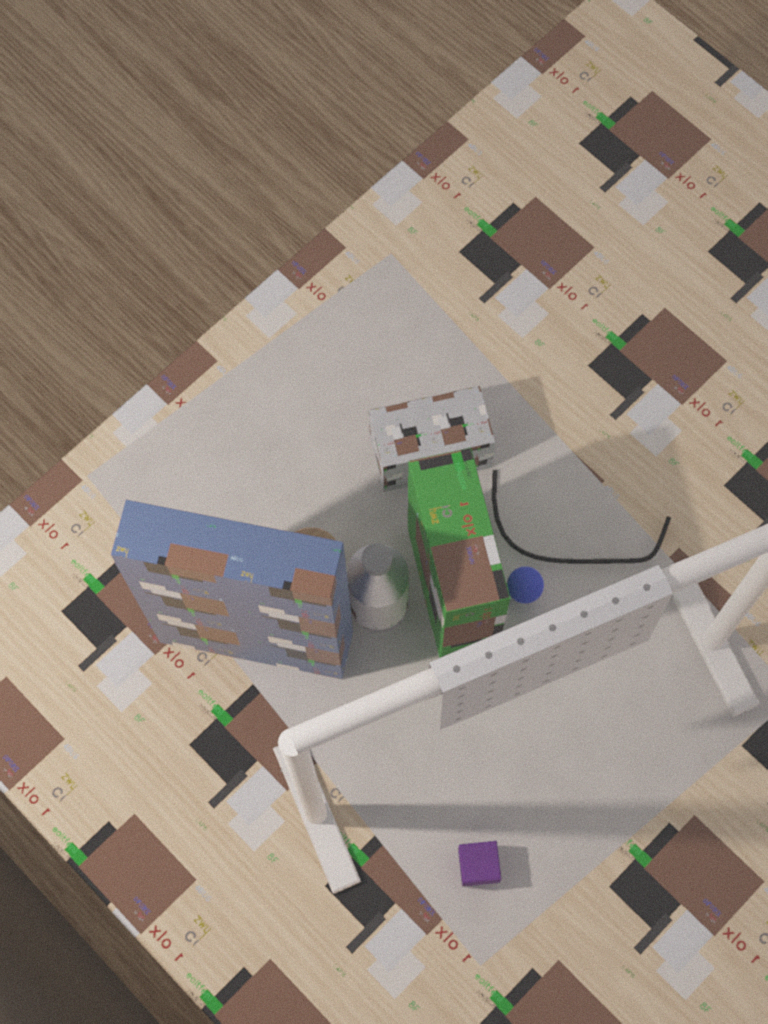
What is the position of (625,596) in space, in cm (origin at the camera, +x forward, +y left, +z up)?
(129.9, -19.5, -6.8)

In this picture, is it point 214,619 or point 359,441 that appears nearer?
point 214,619

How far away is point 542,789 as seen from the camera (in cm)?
166.0

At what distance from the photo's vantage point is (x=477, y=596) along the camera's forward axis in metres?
1.510

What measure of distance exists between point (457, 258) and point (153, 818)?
2.360 ft

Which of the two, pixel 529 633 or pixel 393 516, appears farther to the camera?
pixel 393 516

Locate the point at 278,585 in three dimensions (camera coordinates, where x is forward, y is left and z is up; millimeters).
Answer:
(1406, 92, -64)

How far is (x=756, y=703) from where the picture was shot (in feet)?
5.497

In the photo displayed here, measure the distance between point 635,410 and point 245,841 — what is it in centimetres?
63.7

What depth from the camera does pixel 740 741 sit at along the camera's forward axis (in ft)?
5.493

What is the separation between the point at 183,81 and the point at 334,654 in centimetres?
166.6

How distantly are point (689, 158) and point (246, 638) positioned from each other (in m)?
0.794

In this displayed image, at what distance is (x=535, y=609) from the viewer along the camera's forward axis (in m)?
1.722

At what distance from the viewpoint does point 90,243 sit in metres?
2.836

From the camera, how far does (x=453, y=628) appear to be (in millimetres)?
1569

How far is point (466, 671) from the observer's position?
1.281m

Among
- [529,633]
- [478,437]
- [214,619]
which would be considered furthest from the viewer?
[478,437]
